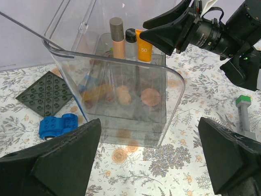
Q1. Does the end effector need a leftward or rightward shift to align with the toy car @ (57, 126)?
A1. left

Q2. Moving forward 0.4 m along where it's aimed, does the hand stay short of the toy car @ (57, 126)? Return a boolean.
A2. false

